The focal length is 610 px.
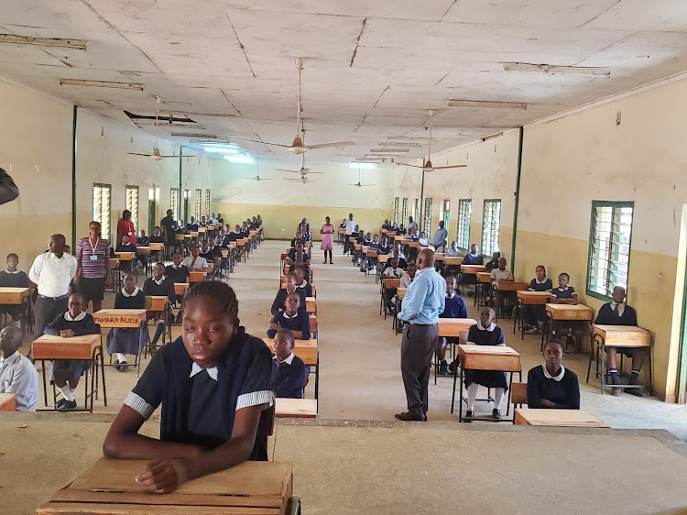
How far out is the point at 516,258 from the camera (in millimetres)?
11562

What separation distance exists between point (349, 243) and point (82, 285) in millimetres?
13342

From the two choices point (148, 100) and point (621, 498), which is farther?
point (148, 100)

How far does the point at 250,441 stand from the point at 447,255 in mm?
12695

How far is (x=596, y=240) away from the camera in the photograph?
27.7 feet

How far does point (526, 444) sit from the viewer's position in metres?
3.48

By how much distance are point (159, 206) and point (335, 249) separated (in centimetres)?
802

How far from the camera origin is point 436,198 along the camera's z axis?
1917 cm

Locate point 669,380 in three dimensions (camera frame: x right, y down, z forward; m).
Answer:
(3.45, 1.30, 6.48)

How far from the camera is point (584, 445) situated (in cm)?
349

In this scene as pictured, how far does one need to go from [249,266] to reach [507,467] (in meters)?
14.5

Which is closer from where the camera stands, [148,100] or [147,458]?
[147,458]

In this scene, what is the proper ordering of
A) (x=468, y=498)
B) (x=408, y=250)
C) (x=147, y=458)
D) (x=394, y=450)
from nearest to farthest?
(x=147, y=458) → (x=468, y=498) → (x=394, y=450) → (x=408, y=250)

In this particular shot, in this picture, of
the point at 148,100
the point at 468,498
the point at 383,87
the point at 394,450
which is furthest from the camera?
the point at 148,100

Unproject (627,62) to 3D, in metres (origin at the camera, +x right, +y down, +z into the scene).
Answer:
(2.78, -1.90, 5.98)

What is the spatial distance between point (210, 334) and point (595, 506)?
2056 millimetres

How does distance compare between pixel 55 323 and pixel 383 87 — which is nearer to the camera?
pixel 55 323

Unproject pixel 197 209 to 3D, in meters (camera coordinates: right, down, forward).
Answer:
(-5.78, -1.90, 24.22)

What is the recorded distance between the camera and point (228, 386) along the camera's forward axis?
1.79m

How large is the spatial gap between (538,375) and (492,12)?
2.76 m

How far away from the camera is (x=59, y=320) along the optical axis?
5.74 meters

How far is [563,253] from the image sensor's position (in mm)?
9406

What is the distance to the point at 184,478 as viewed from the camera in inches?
64.6
